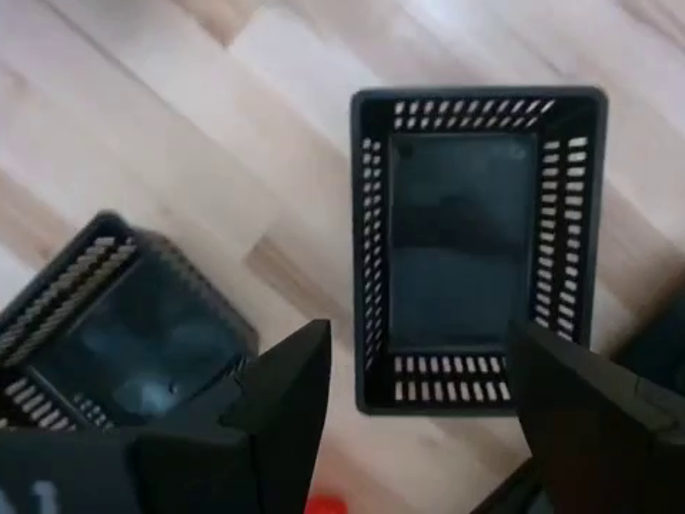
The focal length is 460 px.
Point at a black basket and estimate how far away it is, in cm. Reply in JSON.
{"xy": [473, 250], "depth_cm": 27.6}
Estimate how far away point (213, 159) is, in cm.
26.9
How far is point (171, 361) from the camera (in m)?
0.287
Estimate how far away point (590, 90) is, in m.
0.207
